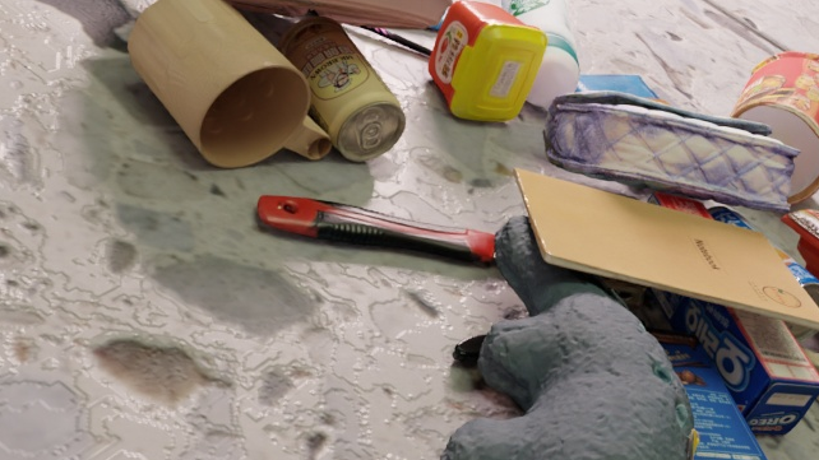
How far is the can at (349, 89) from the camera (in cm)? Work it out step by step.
Endpoints: (295, 22), (386, 152)
Real size ≈ 12.0 cm
Size in the image = sqrt((386 - 295)^2 + (152 - 22)^2) = 159 px
Focal length ≈ 1170 px
Distance = focal length * real size / size in the image = 1170 * 12.0 / 159 = 88.3 cm
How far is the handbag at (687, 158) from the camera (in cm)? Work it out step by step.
Endpoints: (545, 124), (793, 174)
Real size ≈ 21.1 cm
Size in the image = sqrt((793 - 545)^2 + (174 - 124)^2) = 253 px
Distance = focal length * real size / size in the image = 1170 * 21.1 / 253 = 97.6 cm
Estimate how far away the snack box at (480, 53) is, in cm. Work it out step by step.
Endpoints: (503, 8), (460, 119)
Real size ≈ 10.3 cm
Size in the image = sqrt((503 - 460)^2 + (119 - 8)^2) = 119 px
Distance = focal length * real size / size in the image = 1170 * 10.3 / 119 = 101.3 cm
